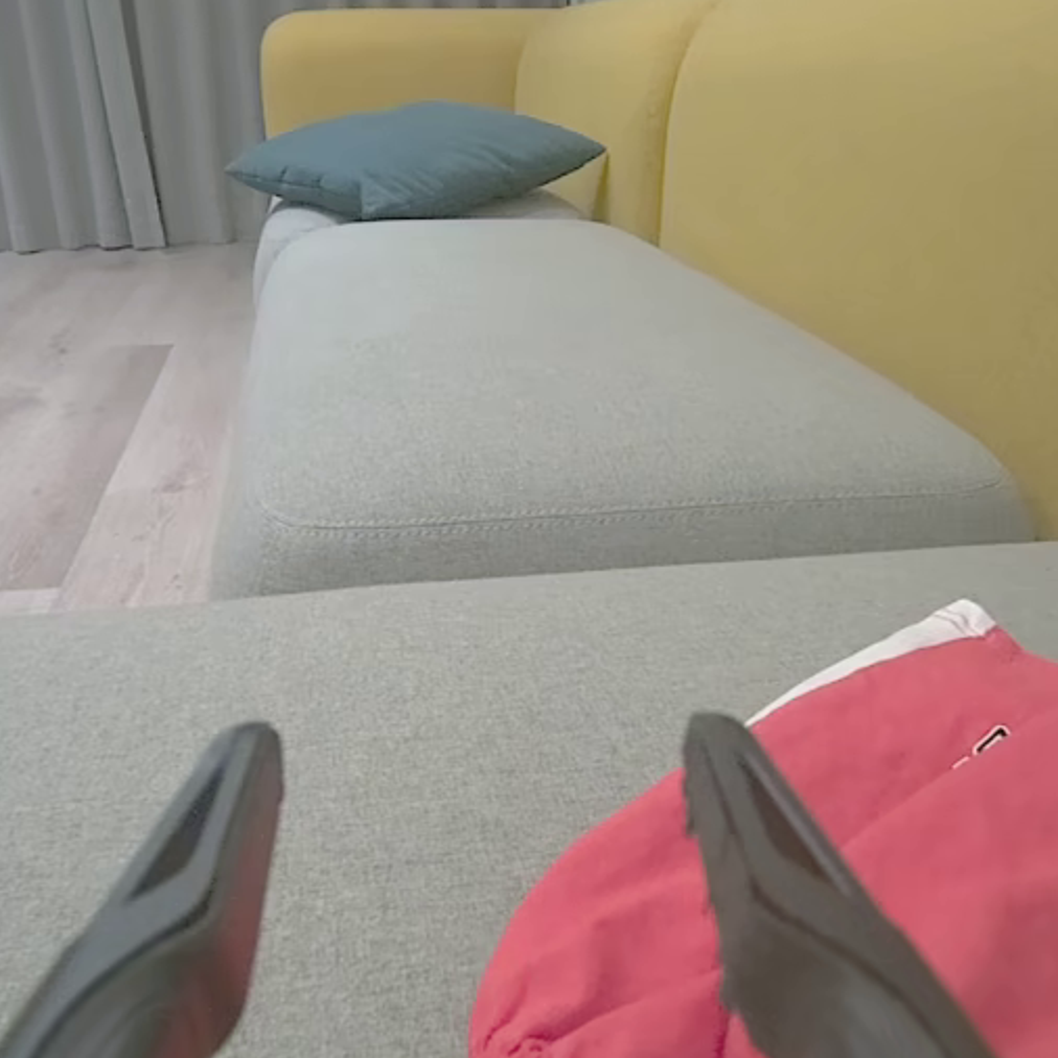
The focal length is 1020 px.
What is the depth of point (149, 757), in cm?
35.1
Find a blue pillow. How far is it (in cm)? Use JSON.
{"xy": [415, 153], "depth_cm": 161.3}
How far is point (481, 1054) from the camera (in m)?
0.217
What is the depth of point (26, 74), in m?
3.199
